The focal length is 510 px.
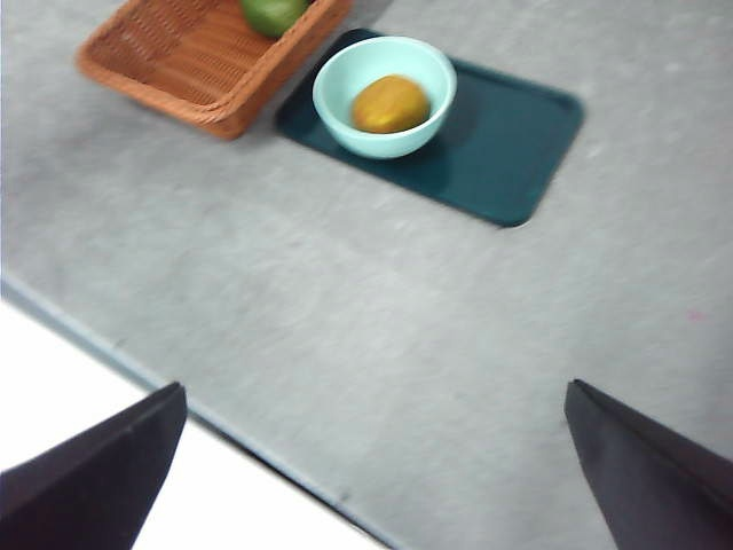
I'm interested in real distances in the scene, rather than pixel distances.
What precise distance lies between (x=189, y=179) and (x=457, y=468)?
1.155 ft

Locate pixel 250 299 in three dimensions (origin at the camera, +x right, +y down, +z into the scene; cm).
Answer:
(-10.4, 2.1, 42.8)

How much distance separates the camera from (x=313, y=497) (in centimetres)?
35.6

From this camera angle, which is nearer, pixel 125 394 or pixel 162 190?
pixel 125 394

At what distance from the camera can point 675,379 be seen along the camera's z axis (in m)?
0.37

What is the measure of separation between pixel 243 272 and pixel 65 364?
158mm

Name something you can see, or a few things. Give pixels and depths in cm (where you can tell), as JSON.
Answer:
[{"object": "brown wicker basket", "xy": [196, 59], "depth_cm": 55.5}, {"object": "dark rectangular plate", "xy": [510, 138], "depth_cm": 47.8}, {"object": "teal bowl", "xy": [384, 148], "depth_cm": 44.6}, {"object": "tan fruit", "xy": [389, 103], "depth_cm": 45.3}, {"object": "green fruit", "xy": [273, 13]}]

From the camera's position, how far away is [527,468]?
0.35 m

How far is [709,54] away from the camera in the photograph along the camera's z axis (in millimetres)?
507

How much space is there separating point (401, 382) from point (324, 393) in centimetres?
5.8

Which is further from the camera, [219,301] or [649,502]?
[219,301]

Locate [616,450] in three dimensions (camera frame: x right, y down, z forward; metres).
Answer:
(0.046, 0.034, 0.100)

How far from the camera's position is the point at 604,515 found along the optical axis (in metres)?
0.11

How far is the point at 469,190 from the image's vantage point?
1.491ft

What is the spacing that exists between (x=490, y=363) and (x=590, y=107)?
27.4cm

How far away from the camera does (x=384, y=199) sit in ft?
1.52

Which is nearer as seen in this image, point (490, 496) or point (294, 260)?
point (490, 496)

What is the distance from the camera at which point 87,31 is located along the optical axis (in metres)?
0.61
